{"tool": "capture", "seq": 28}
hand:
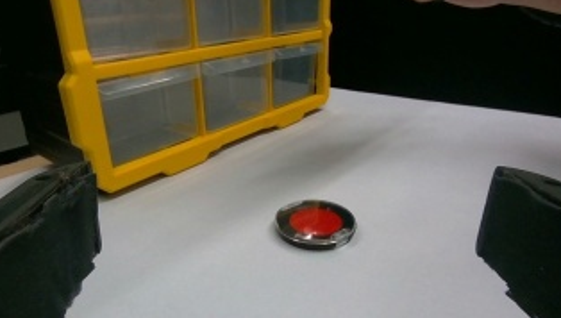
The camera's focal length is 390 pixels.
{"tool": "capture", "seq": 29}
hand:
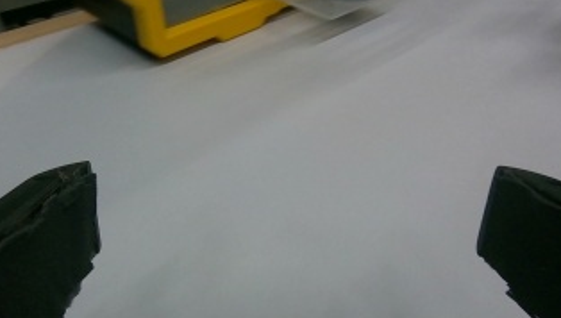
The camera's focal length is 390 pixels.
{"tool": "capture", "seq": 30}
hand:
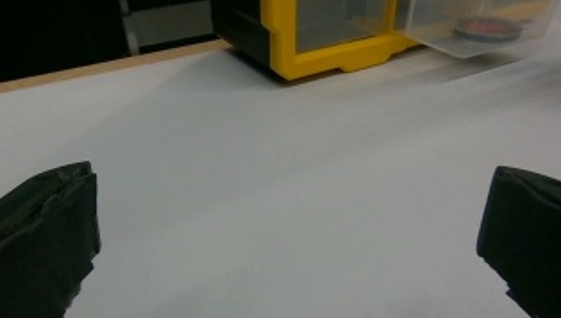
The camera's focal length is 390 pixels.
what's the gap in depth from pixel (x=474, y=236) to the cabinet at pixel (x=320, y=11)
Around 14.7 cm
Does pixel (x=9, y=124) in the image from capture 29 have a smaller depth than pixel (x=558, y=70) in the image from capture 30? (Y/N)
Y
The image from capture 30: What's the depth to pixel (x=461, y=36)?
Around 34.6 cm
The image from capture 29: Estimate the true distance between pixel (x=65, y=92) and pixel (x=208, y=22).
Around 13.5 cm
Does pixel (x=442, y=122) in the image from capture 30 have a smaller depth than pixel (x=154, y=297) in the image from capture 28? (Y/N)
N
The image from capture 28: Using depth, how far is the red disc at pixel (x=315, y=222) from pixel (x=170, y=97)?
Around 19.8 cm
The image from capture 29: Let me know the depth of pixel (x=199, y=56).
Around 34.5 cm
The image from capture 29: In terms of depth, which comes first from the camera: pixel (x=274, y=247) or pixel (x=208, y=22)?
Pixel (x=274, y=247)
